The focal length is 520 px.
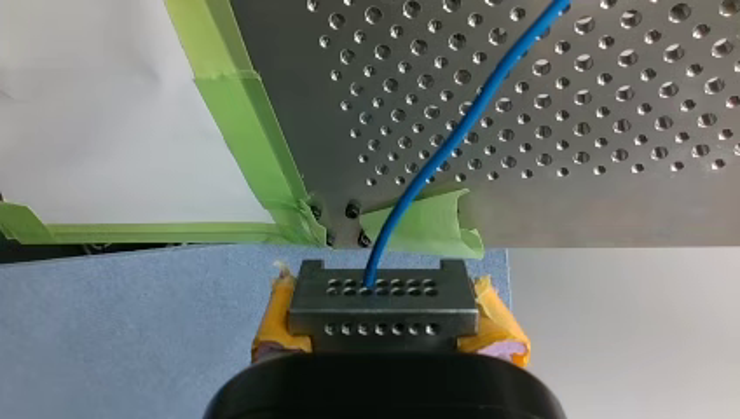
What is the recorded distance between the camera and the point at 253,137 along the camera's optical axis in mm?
351

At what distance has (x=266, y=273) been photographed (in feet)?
1.513

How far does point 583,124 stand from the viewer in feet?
0.970

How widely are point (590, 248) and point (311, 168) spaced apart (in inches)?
8.03

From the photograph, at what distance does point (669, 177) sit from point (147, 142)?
0.342m

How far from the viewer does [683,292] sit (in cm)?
38.3

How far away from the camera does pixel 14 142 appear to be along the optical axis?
416 millimetres

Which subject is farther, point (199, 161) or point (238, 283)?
point (238, 283)

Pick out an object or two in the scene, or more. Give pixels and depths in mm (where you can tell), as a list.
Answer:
- perforated table [611, 105]: 281 mm
- blue sheet [131, 341]: 529 mm
- blue cable [454, 138]

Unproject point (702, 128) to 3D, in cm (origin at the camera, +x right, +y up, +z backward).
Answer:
(17.4, 5.1, -27.9)

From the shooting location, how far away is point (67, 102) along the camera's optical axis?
0.367 meters

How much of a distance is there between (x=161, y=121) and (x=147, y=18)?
0.076 metres

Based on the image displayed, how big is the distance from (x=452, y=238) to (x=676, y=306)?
0.592ft

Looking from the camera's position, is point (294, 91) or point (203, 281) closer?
point (294, 91)

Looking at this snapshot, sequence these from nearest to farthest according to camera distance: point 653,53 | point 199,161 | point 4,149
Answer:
point 653,53 < point 199,161 < point 4,149

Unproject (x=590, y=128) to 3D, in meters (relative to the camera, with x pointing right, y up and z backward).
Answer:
(0.121, 0.053, -0.293)

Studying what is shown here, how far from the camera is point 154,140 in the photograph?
0.374 m

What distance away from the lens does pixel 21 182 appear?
45.1 cm
